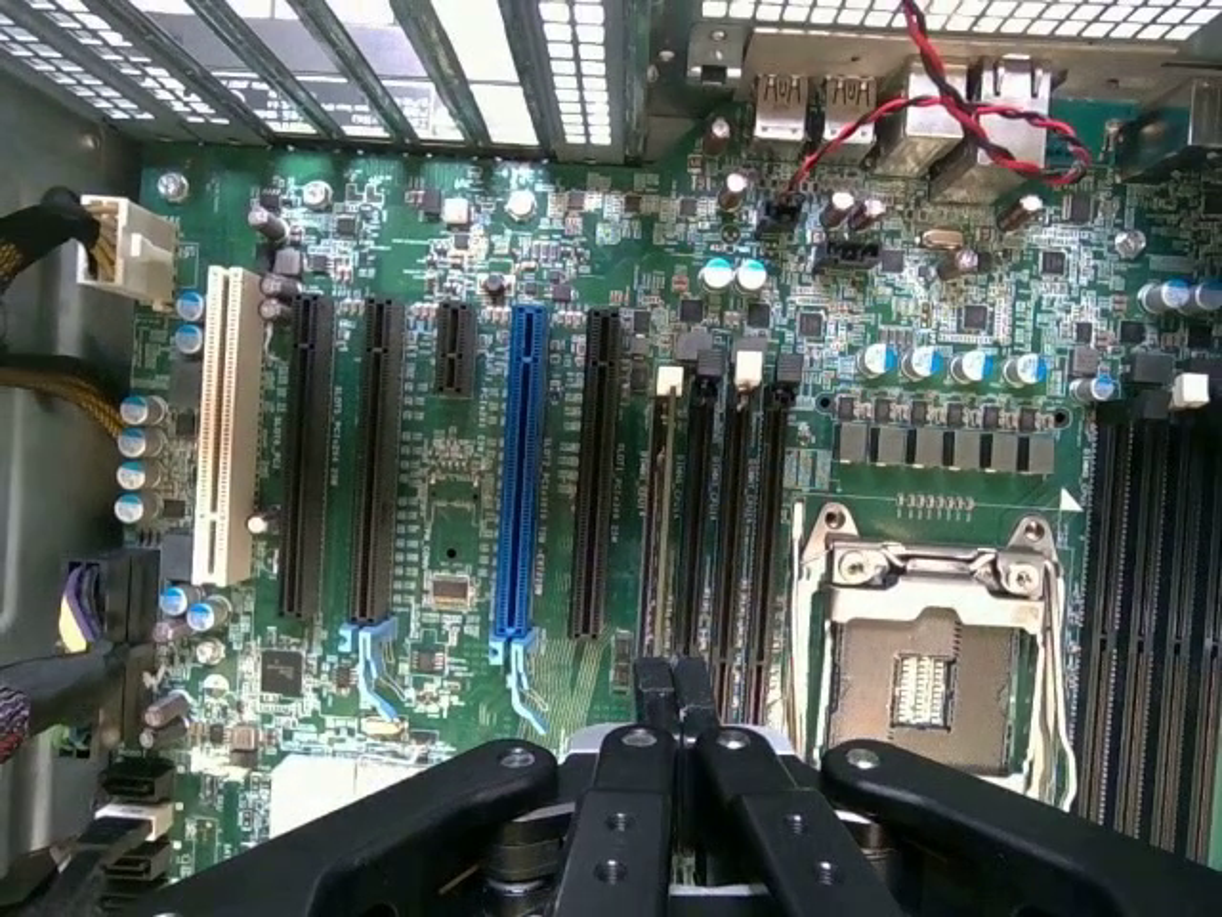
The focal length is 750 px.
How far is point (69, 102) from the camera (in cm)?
19.0
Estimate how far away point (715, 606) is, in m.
0.21
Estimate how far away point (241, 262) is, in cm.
21.2
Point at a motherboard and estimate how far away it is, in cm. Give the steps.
Position in the image: (510, 430)
Edge pixels: (124, 513), (1093, 468)
Apparent size = sqrt((1093 - 124)^2 + (513 - 468)^2) = 970 px
True size: about 27.0 cm
Distance from the camera = focal length * true size / apparent size = 750 * 27.0 / 970 = 20.9 cm
